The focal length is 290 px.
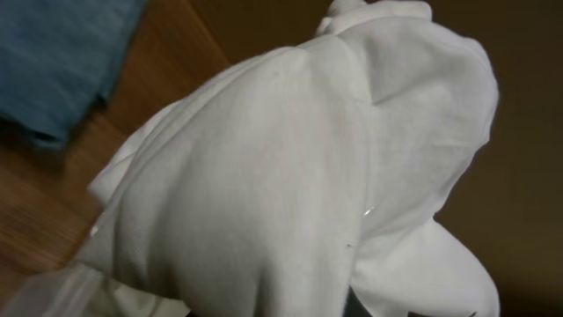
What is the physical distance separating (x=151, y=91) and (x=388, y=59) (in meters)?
0.33

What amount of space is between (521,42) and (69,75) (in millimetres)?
473

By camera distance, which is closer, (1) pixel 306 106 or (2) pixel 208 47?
(1) pixel 306 106

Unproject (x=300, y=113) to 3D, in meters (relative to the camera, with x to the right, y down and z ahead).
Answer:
(0.005, -0.014, 0.084)

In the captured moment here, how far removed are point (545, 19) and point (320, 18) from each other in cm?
25.4

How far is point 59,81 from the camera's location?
22.7cm

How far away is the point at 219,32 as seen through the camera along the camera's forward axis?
1.491 ft

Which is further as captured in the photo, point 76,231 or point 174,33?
point 174,33

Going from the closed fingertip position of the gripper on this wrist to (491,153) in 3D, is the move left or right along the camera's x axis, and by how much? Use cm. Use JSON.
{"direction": "right", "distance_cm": 33.2}

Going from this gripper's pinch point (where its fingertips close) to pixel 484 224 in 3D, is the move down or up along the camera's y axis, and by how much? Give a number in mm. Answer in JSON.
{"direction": "down", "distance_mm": 94}

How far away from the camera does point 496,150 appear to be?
1.443 feet

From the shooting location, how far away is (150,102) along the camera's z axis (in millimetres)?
348

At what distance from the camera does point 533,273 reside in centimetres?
61.3

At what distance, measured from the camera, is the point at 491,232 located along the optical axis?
0.57 m

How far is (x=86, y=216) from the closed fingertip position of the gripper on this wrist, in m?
0.25

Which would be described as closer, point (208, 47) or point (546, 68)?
point (546, 68)

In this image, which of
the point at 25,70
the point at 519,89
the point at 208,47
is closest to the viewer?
the point at 25,70

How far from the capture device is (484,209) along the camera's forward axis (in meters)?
0.53

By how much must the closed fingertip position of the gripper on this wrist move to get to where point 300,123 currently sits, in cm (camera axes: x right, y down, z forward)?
(0.6, -4.4, -1.2)

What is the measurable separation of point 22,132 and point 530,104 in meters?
0.55

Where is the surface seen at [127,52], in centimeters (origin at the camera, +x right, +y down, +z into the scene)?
(-18.3, -12.6, 33.3)

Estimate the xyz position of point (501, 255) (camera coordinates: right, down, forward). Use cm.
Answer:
(47.2, 20.7, 60.7)

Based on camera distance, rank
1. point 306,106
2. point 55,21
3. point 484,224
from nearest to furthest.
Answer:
1. point 306,106
2. point 55,21
3. point 484,224

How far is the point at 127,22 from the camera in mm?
295

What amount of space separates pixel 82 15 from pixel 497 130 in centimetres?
53.2

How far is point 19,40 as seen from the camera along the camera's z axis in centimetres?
21.1
